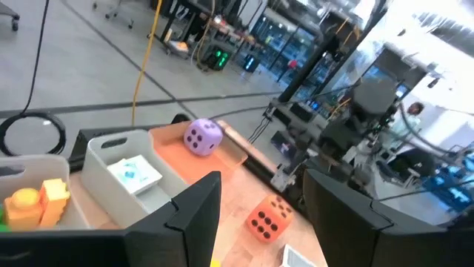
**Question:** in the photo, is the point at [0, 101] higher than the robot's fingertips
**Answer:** Yes.

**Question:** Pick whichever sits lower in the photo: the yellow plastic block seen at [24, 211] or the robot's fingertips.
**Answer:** The yellow plastic block seen at [24, 211] is lower in the photo.

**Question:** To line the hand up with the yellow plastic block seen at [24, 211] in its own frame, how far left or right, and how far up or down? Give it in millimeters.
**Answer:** It's 273 millimeters left and 129 millimeters down in the gripper's frame.

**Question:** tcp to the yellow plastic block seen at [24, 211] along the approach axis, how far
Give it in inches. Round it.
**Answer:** Still 6 inches.

